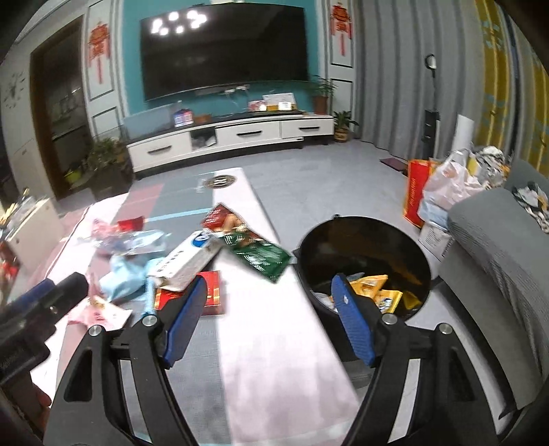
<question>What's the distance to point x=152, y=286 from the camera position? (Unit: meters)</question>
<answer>0.244 meters</answer>
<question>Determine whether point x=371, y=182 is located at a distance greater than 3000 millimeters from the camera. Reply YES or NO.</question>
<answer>NO</answer>
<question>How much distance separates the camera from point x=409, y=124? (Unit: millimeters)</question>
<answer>1648 millimeters</answer>
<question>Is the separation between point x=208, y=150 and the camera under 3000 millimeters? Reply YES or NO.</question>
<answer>YES</answer>
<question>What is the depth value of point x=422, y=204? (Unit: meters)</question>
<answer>0.841 meters</answer>
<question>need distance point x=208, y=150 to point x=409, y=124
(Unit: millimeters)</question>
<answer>2013 millimeters</answer>
